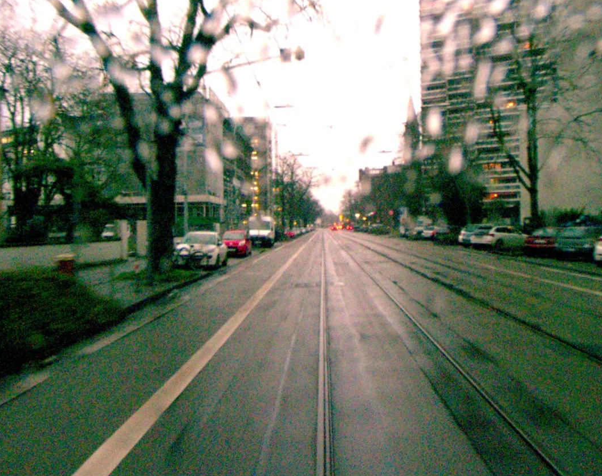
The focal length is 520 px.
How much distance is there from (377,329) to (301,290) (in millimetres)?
5179

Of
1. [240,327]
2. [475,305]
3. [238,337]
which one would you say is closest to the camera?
[238,337]

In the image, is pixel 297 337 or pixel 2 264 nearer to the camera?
pixel 297 337

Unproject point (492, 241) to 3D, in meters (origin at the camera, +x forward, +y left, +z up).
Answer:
(29.45, -11.14, -0.23)

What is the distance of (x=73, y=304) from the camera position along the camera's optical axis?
29.9 ft

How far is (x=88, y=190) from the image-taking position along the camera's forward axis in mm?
29401

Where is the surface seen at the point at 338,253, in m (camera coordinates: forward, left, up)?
(28.15, -2.12, -0.86)

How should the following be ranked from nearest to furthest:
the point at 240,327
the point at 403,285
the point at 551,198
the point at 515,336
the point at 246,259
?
the point at 515,336, the point at 240,327, the point at 403,285, the point at 246,259, the point at 551,198

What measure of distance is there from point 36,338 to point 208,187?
67219mm

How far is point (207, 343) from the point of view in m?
7.85

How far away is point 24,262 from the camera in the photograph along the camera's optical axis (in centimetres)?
1563

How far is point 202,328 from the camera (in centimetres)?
913

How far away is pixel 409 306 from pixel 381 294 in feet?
6.48

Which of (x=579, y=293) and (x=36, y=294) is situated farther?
(x=579, y=293)

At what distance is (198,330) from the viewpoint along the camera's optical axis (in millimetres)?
8965

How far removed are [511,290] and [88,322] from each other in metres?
9.50

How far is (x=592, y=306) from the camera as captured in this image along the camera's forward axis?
10.2 meters

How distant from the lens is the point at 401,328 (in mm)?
8455

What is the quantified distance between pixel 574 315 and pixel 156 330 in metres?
7.45

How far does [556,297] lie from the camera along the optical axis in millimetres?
11380

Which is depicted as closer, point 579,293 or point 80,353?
point 80,353

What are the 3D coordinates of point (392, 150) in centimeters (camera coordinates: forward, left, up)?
(5180, -937, 878)

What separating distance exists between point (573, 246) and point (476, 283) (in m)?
8.95
